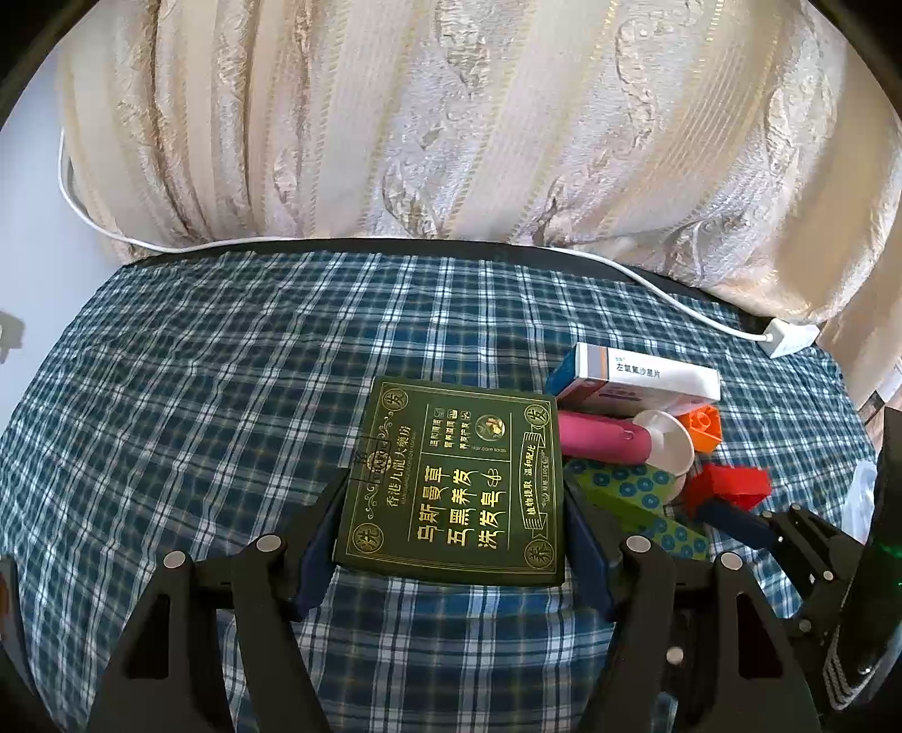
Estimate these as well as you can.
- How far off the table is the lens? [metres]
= 0.173
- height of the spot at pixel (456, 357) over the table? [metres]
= 0.000
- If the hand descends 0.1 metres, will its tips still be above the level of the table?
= No
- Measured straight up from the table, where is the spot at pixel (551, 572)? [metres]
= 0.078
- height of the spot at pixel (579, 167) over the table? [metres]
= 0.114
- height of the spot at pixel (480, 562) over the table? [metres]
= 0.078
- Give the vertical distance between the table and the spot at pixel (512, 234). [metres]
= 0.020
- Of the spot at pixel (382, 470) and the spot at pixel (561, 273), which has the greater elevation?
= spot at pixel (382, 470)
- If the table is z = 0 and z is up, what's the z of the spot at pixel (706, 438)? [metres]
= 0.016
